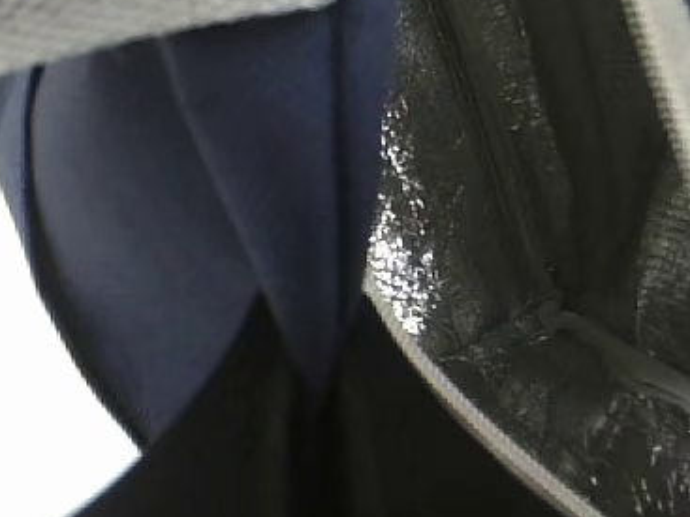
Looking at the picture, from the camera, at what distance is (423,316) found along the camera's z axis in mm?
320

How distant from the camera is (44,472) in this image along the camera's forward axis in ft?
0.993

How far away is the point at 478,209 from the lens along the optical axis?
1.028ft

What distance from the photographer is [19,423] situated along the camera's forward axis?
296 millimetres

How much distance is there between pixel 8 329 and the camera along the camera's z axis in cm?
28.8

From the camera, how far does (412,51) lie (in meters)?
0.287
